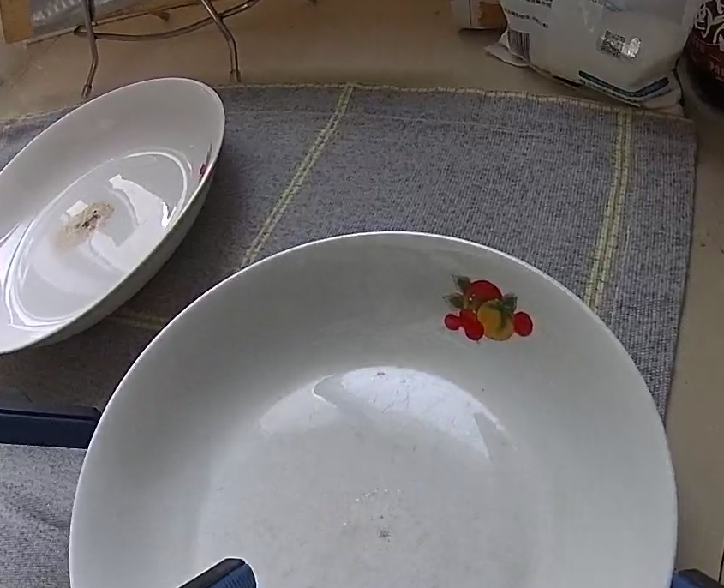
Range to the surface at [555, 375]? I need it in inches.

7.1 in or so.

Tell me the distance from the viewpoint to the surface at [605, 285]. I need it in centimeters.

Depth: 22.2 cm.

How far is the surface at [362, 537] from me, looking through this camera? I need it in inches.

Estimated at 7.2 in.

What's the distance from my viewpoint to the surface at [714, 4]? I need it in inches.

Roughly 9.0 in.

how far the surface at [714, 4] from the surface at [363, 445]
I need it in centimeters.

I get 23.5 cm.

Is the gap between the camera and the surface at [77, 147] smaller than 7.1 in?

No

